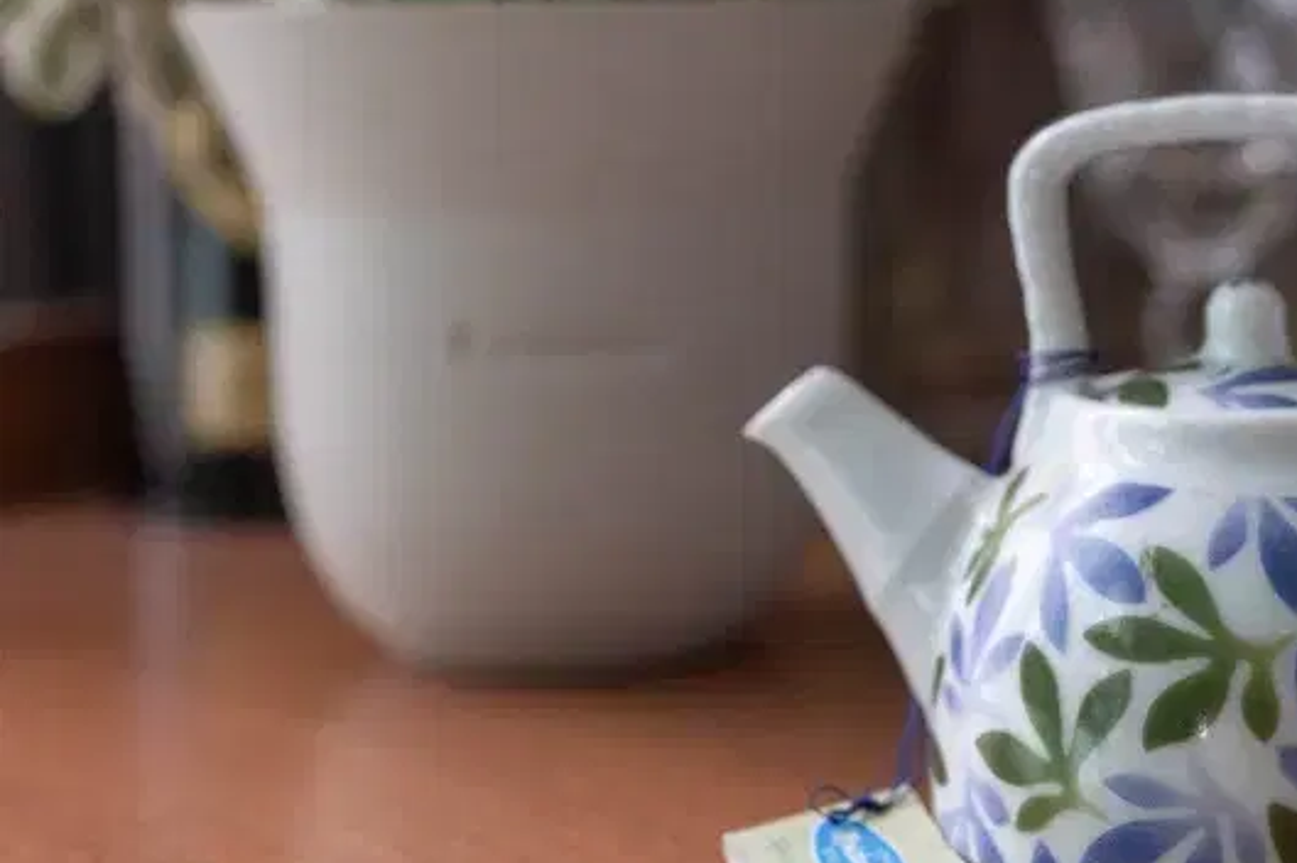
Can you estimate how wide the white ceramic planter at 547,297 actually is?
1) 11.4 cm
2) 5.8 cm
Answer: 1
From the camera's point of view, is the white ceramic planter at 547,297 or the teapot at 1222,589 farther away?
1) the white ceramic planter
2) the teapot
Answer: 1
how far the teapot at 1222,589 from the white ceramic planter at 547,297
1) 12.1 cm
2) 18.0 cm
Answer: 2
